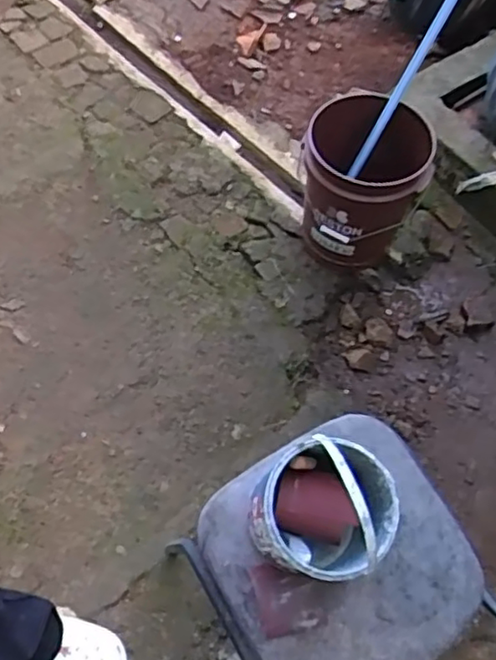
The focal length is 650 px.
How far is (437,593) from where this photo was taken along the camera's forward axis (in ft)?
3.45

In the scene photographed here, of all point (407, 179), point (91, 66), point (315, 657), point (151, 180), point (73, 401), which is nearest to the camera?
point (315, 657)

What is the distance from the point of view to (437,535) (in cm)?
108.1

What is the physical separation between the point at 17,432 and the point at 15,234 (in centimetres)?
58.5

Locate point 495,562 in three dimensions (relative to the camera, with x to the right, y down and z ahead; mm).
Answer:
(580, 546, 1545)

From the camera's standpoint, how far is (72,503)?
1482 mm

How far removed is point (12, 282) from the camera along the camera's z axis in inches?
68.80

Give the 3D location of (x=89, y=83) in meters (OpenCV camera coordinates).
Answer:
(-0.516, -0.804, 2.089)

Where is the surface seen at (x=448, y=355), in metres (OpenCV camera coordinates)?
(0.528, 0.067, 1.716)

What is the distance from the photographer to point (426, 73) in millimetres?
2091

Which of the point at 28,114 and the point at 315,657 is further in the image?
the point at 28,114

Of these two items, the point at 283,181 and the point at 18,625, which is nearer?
the point at 18,625

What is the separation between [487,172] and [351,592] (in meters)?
1.28

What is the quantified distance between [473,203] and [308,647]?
1.31 metres

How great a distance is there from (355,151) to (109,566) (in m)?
1.17

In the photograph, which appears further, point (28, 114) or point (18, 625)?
point (28, 114)

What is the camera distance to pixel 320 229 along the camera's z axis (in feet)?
5.47

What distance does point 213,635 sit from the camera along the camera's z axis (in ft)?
4.51

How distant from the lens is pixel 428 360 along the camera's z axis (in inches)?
67.53

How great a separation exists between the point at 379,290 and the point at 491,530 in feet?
2.20

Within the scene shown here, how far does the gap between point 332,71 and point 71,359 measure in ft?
4.39

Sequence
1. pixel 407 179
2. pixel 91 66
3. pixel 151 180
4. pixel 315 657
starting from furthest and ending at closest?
pixel 91 66
pixel 151 180
pixel 407 179
pixel 315 657

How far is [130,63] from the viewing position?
214.7cm
